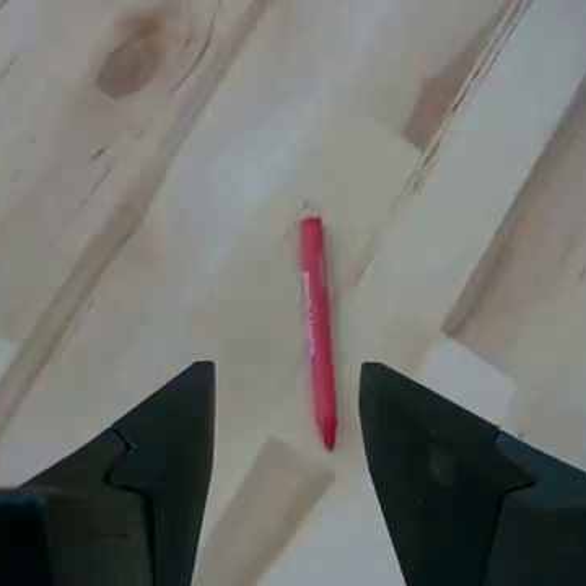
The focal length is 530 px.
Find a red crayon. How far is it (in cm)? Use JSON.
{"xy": [318, 308], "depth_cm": 20.6}
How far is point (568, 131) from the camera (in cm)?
22.9
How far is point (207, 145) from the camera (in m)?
0.200
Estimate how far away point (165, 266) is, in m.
0.196
